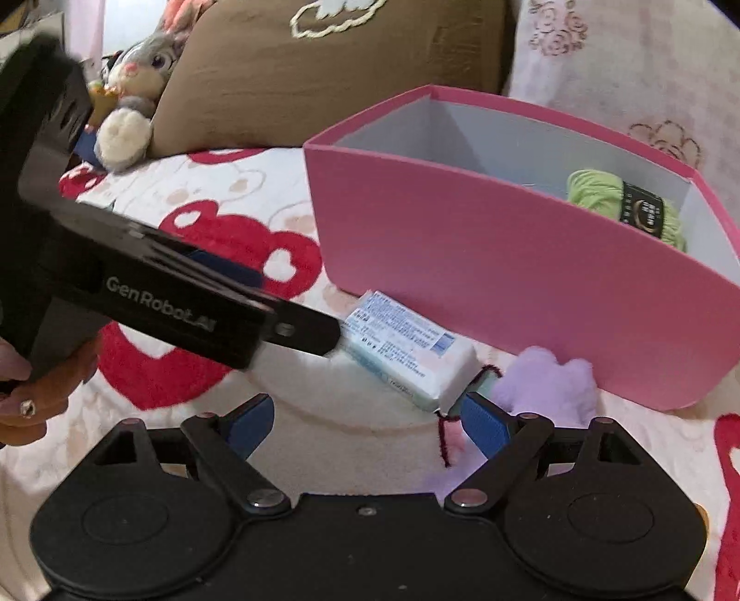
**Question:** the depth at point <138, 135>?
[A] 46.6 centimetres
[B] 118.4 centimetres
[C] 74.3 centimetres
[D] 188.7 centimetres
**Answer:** [A] 46.6 centimetres

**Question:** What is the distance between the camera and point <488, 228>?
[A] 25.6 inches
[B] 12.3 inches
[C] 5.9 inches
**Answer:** [C] 5.9 inches

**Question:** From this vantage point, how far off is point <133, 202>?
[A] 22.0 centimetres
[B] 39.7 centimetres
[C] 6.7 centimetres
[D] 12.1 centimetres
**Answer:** [B] 39.7 centimetres

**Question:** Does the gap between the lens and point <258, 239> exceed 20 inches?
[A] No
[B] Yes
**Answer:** [A] No

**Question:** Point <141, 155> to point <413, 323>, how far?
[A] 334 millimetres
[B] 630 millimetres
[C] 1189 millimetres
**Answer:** [B] 630 millimetres

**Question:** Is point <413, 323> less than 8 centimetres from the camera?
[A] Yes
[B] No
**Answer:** [B] No

